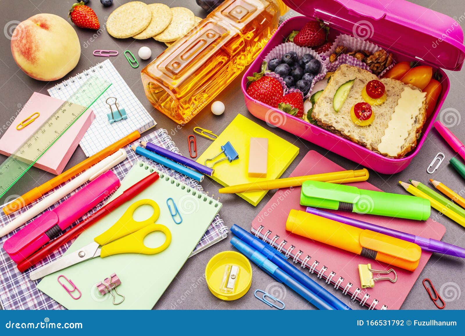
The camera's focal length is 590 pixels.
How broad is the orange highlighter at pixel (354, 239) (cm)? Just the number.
2.1

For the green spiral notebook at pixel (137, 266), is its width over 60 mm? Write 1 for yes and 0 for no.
1

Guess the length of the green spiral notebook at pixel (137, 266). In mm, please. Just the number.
153

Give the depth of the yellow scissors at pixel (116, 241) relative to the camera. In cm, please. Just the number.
51.4

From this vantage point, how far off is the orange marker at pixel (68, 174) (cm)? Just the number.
54.5

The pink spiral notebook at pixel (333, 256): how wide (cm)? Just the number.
9.4

